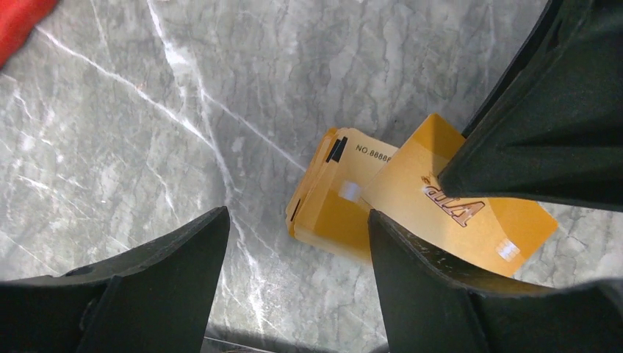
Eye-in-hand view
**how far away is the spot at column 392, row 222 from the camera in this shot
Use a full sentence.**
In this image, the depth of the spot at column 392, row 222 is roughly 0.124 m.

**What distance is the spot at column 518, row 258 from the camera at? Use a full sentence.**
Looking through the camera, the spot at column 518, row 258 is about 0.157 m away.

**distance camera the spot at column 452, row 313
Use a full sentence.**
From where the picture was taken, the spot at column 452, row 313 is about 0.063 m away.

